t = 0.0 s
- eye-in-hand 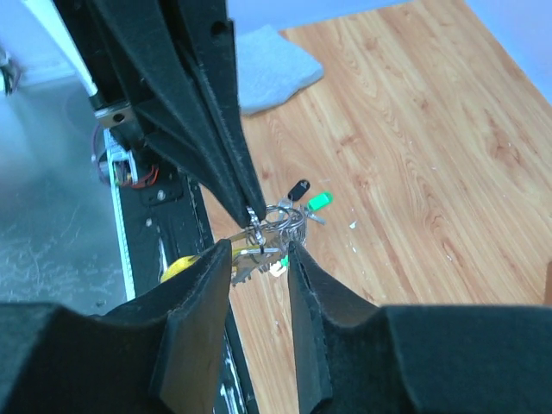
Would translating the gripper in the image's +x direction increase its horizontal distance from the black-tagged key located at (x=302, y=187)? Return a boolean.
false
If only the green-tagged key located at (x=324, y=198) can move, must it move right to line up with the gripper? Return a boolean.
false
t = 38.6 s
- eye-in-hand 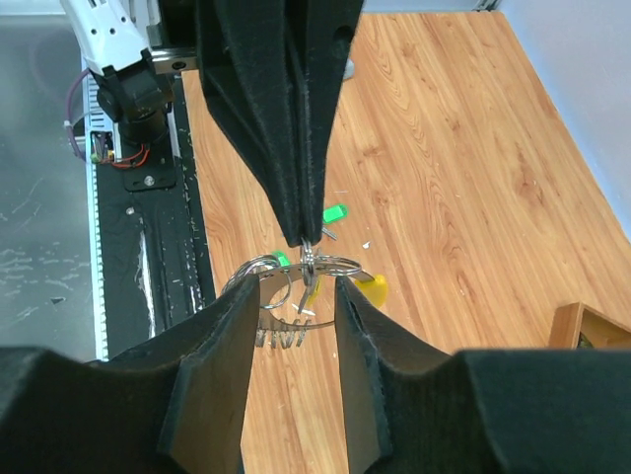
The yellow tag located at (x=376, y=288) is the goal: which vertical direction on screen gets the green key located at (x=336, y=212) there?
down
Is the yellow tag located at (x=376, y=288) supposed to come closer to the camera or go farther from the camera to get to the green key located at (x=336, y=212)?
farther
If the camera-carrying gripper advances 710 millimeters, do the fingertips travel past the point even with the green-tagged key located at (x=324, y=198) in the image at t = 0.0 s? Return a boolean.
true
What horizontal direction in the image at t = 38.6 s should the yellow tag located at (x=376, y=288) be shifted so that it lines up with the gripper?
left
